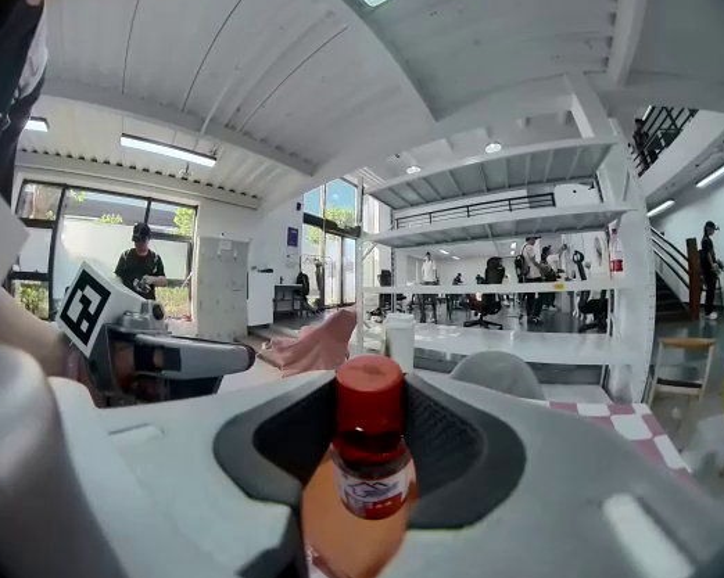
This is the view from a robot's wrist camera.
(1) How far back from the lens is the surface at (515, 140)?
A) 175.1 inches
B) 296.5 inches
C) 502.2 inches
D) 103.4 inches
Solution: A
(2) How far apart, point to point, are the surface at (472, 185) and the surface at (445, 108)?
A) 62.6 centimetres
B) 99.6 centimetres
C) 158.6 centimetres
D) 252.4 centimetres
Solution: B
